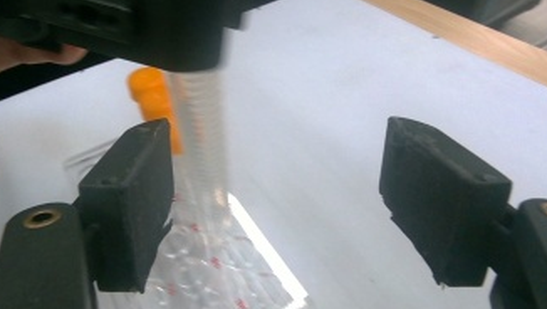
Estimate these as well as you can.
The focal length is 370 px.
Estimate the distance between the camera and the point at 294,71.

Seen from the camera, the point at 294,71 lies at a depth of 40.5 cm.

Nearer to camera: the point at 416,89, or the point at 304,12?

In this photo, of the point at 416,89 and the point at 304,12, the one closer to the camera is the point at 416,89.

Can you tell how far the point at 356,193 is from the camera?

Measured from the camera, the point at 356,193 is 29.2 cm away.

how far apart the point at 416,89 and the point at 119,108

From the point at 416,89 to the point at 119,108 it is 30.4 cm.

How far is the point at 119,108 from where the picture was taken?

Seen from the camera, the point at 119,108 lies at a depth of 36.5 cm.

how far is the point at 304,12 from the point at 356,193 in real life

Measured in 3D, the distance from the point at 356,193 to the point at 304,12 is 30.4 cm.

